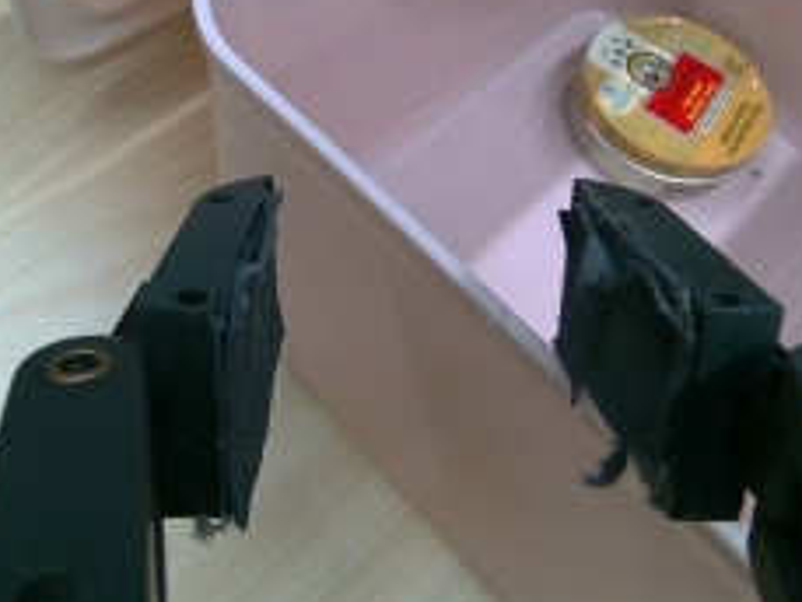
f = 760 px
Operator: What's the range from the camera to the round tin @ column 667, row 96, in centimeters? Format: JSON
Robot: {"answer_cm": 26.9}
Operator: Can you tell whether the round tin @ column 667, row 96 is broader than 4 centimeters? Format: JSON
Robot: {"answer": true}
